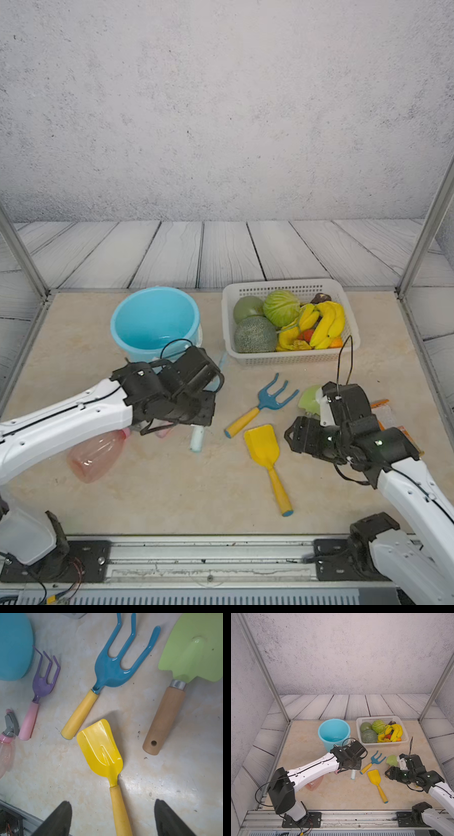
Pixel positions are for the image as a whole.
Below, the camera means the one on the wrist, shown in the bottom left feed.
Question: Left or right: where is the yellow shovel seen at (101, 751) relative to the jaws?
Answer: left

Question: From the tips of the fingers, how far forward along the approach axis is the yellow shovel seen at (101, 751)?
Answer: 10.8 centimetres

